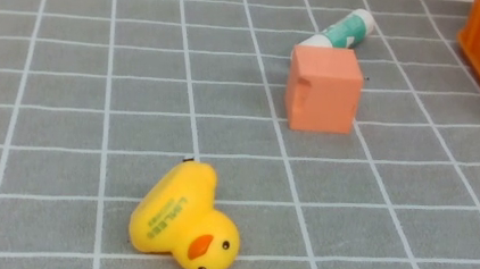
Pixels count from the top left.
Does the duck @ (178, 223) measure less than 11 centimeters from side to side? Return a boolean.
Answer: true
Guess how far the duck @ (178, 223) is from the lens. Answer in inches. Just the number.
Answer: 11.5
